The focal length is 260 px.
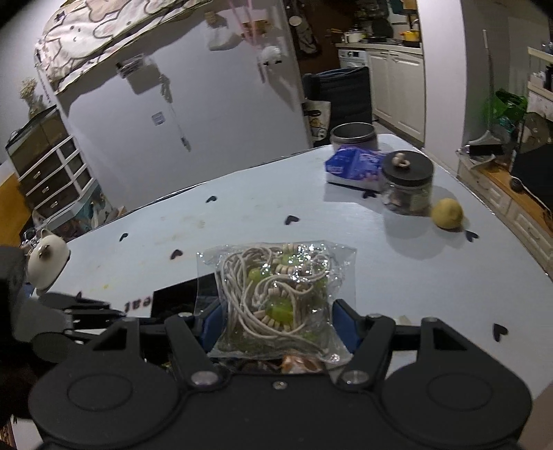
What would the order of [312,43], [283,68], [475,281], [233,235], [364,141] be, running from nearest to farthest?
[475,281], [233,235], [364,141], [283,68], [312,43]

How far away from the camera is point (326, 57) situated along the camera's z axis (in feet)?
8.418

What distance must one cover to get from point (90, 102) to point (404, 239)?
135.6cm

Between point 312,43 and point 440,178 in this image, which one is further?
point 312,43

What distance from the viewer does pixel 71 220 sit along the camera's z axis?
88.5 centimetres

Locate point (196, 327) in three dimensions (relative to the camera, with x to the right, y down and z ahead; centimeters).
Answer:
(-3.4, 3.4, 9.3)

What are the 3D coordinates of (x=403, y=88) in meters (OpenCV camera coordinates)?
(1.007, -1.258, 1.692)

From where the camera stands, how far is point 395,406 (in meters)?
0.043

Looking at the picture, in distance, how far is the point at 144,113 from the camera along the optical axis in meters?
0.964

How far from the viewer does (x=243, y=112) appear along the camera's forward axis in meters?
1.084

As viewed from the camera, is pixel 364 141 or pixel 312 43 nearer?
pixel 364 141

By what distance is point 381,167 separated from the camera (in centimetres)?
40.8

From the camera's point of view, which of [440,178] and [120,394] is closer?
[120,394]

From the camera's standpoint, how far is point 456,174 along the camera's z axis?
148.6 centimetres

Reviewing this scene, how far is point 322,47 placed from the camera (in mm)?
2481

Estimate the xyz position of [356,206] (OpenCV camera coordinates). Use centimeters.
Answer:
(13.5, -6.3, 45.8)

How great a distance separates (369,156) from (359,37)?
2616 millimetres

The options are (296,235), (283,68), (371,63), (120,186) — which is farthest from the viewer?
(371,63)

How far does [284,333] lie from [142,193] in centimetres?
136.3

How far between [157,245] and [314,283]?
47.6cm

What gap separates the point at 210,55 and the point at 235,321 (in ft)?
3.790

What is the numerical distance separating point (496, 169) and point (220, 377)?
1.838 m

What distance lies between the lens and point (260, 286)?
13.3cm
